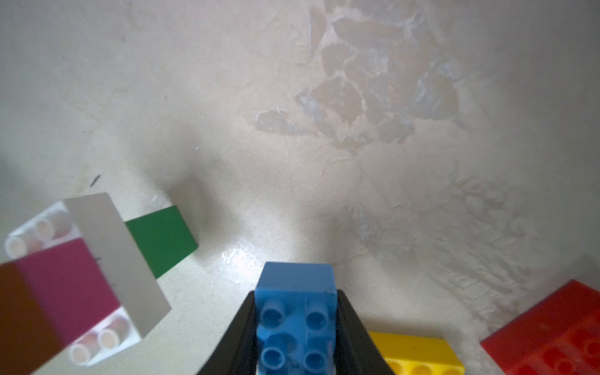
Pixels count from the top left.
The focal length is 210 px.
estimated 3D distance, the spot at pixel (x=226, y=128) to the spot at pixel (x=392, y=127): 102 millimeters
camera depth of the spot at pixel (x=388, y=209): 130 millimeters
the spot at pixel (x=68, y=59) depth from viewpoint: 139 millimeters
